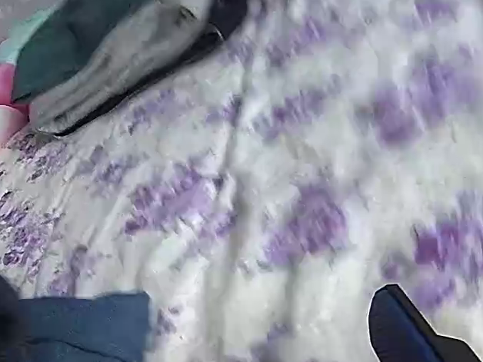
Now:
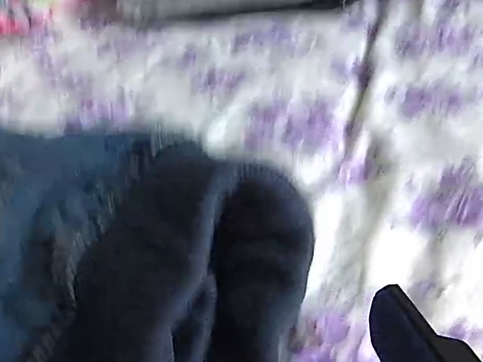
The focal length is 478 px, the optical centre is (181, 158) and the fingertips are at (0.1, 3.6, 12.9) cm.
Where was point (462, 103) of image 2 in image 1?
[325, 100]
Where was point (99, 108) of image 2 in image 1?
[30, 237]
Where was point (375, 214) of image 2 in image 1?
[229, 271]
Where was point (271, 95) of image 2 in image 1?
[150, 175]
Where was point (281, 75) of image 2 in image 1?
[161, 147]
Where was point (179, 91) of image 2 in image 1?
[85, 198]
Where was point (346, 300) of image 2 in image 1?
out of view
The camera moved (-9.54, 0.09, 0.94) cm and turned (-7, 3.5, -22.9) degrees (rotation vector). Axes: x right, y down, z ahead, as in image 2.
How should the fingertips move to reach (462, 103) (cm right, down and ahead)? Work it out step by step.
Match in image 1: (325, 100)
Lens distortion: too large to triangulate
Estimated depth ≈ 26.1 cm
Right of the camera ≈ 17.7 cm
Down from the camera ≈ -3.5 cm
Offset = (right, down, depth) - fingertips = (17.7, -3.5, 26.1) - (0.1, 3.6, 12.9) = (17.6, -7.1, 13.2) cm
Between the fingers? no
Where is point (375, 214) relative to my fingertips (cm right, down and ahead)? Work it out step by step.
Match in image 1: (229, 271)
Lens distortion: noticeable, but triangulation still works here
Without the rotation = (229, 271) rotated by (7, -3.5, 22.9) degrees = (164, 216)
Disparity in x = 164 - 375 = -211 px
Pixels from centre = 164 - 181 = -17 px
Depth = (focal length * move right - pixels from centre * move ahead) / disparity = (478 * (-9.54) - (-17) * 0.94) / (-211) = (-4560.12 - (-15.98)) / (-211) = -4544.14 / (-211) = 21.5 cm
Right of the camera ≈ 9.3 cm
Down from the camera ≈ 2.7 cm
Offset = (right, down, depth) - fingertips = (9.3, 2.7, 21.5) - (0.1, 3.6, 12.9) = (9.2, -0.9, 8.6) cm
Between the fingers? no
